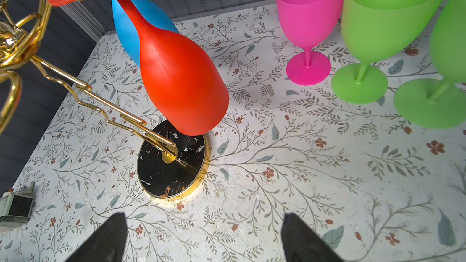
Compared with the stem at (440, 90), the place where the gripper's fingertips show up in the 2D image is lower.
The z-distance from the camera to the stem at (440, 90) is 25.6 centimeters.
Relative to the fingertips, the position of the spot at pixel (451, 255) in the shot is lower.
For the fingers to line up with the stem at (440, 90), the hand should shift 30.8 centimeters right.
